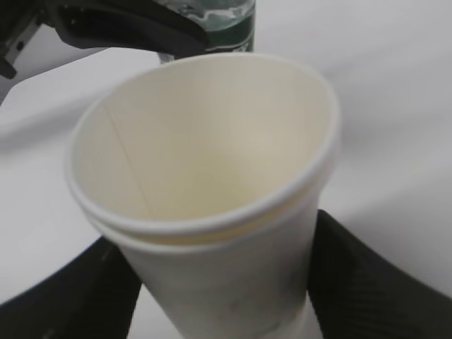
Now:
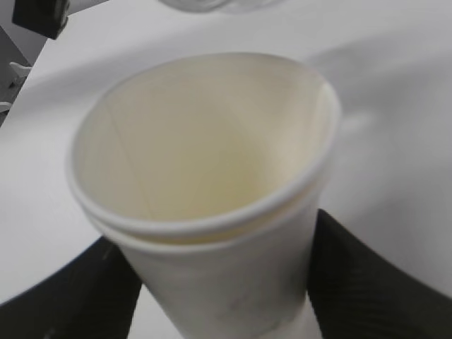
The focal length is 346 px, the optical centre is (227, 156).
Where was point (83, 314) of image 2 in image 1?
on the gripper
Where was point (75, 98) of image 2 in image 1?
[37, 143]
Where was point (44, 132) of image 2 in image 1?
[6, 174]
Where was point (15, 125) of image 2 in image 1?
out of view
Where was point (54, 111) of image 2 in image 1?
[15, 156]
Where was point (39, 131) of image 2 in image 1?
[0, 173]
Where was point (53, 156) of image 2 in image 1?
[16, 192]
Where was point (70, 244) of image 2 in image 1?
[40, 260]
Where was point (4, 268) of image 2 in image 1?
out of view
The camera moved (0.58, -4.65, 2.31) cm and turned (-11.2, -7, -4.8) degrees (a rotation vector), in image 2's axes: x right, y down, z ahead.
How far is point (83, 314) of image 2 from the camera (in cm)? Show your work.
In image 1: it moves with the camera, so can't triangulate
Depth by eye ≈ 6.8 cm
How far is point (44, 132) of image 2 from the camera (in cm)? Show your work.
In image 1: (6, 174)
Lens distortion: small
With the camera's turn undone = (6, 174) rotated by (11.2, 7, 4.8) degrees = (61, 91)
Shift in y = 91 − 132 = -41 px
Pixels from centre = 91 − 156 = -65 px
Depth = (focal length × move down − pixels from centre × move ahead) ÷ shift = (346 × (-4.65) − (-65) × 2.31) ÷ (-41) = (-1608.9 − (-150.15)) ÷ (-41) = -1458.75 ÷ (-41) = 35.6 cm
